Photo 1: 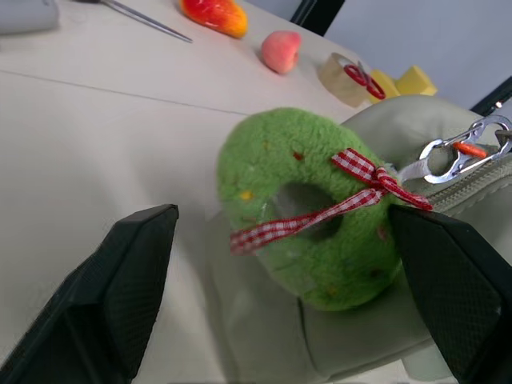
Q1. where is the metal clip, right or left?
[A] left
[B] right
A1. [B] right

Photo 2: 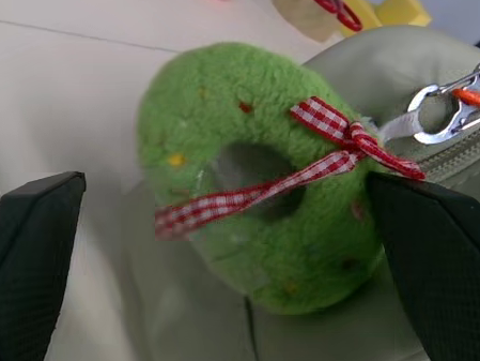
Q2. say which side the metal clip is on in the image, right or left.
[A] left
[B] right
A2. [B] right

